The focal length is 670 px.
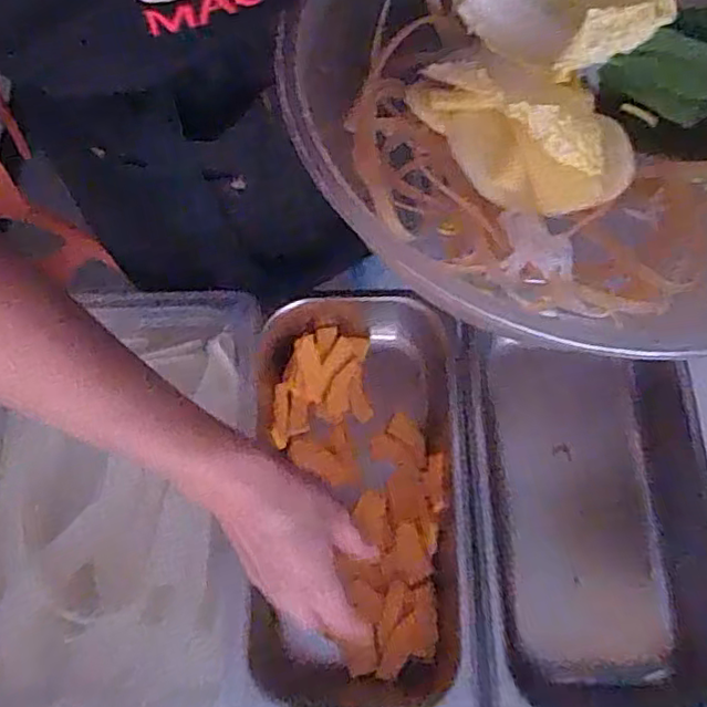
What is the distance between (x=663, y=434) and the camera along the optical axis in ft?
1.86

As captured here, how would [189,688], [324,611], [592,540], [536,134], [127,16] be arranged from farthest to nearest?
[592,540]
[189,688]
[324,611]
[536,134]
[127,16]

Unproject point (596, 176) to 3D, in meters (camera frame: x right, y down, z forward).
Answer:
(0.131, -0.097, 0.360)

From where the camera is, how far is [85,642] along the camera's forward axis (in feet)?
1.76

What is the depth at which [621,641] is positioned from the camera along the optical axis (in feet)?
1.82

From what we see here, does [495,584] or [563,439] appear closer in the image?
[495,584]

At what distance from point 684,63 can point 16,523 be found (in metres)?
0.59

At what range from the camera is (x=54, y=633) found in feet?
1.77

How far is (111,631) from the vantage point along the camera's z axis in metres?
0.54

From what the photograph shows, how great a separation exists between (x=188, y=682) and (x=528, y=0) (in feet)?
1.69

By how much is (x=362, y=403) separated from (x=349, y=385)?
2.0 cm

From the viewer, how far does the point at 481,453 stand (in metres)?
0.55

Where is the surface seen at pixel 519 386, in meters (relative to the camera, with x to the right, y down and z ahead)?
(0.153, 0.028, 0.638)

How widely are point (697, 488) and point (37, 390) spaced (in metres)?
0.48

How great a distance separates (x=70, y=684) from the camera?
0.53 m

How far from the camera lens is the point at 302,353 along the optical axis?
0.61 metres

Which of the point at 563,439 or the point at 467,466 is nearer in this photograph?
the point at 467,466

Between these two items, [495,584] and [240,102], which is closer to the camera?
[240,102]

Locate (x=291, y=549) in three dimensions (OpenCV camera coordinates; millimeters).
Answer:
(-37, 112, 407)

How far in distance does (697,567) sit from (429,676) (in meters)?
0.22

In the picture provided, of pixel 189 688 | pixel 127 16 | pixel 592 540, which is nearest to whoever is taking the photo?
pixel 127 16

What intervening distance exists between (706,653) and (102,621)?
449 mm

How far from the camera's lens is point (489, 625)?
515 mm
